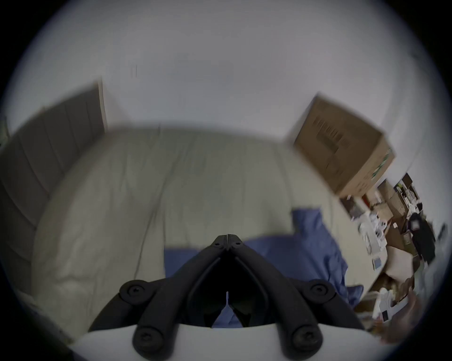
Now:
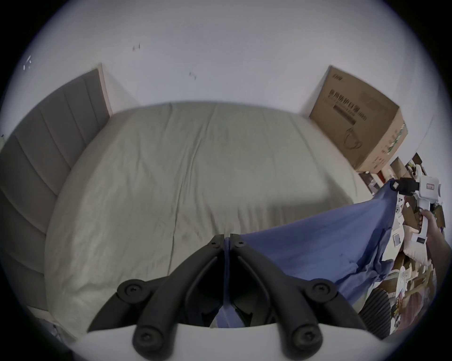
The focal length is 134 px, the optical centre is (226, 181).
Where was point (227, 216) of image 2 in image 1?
[191, 234]
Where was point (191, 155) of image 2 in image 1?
[169, 176]
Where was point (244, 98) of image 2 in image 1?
[231, 123]
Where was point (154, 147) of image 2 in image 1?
[139, 164]
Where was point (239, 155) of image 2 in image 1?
[212, 179]
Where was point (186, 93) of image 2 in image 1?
[177, 114]
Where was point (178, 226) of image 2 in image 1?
[149, 238]
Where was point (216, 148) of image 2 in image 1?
[193, 171]
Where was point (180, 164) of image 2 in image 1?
[158, 183]
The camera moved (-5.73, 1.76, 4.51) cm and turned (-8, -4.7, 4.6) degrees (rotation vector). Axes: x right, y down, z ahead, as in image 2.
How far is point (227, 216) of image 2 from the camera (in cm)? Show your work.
Same point in image 1: (191, 234)
Lens distortion: too large to triangulate
Depth ~ 31.1 cm
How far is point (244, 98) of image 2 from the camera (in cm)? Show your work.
Same point in image 1: (231, 123)
Lens distortion: too large to triangulate
Depth ~ 76.6 cm
